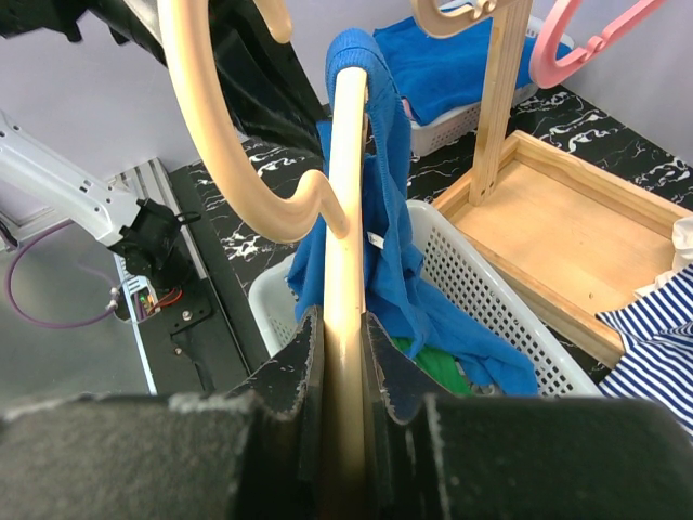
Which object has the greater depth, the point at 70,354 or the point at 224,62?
point at 70,354

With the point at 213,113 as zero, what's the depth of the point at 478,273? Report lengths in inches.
16.9

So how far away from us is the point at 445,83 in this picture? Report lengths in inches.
25.4

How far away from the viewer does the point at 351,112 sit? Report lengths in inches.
6.8

